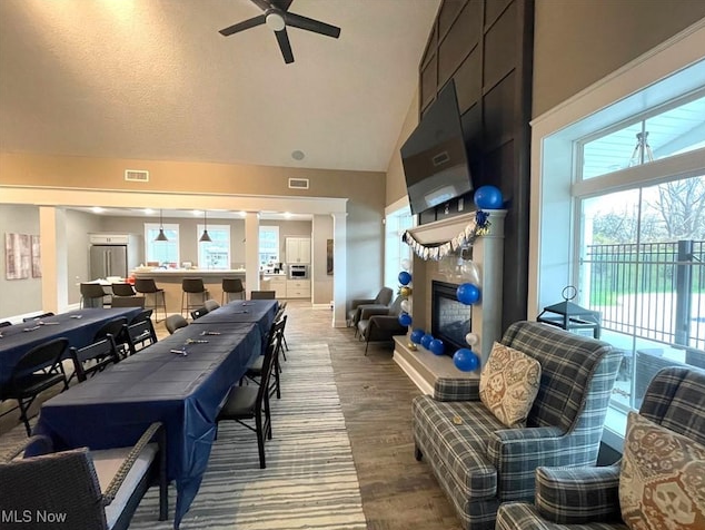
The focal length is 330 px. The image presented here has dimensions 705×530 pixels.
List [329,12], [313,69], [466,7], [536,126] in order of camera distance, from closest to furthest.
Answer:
1. [536,126]
2. [466,7]
3. [329,12]
4. [313,69]

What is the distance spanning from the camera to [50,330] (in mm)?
3364

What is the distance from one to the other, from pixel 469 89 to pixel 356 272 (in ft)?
14.0

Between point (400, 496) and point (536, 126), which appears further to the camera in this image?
point (536, 126)

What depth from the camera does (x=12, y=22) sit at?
418cm

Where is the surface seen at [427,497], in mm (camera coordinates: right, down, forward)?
(460, 1420, 2002)

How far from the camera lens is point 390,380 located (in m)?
3.88

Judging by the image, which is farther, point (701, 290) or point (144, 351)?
point (144, 351)

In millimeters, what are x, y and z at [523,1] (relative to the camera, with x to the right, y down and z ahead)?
(1304, -2010, 2495)

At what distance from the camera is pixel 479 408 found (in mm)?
2132

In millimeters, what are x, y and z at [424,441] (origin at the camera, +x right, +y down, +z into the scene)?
(463, 1136, 2108)

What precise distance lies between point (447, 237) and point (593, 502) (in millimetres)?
2491

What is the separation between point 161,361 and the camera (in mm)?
2335

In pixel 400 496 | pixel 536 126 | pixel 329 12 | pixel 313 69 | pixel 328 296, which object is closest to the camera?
pixel 400 496

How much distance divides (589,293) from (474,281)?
84 cm

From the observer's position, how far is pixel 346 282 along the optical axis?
696 cm

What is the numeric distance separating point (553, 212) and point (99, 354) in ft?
11.7

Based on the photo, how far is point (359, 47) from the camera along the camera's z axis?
454 cm

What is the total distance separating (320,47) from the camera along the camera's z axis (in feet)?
14.9

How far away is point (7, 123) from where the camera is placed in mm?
5403

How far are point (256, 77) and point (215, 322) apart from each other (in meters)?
3.73

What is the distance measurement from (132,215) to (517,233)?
10632 mm

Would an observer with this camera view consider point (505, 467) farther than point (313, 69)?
No
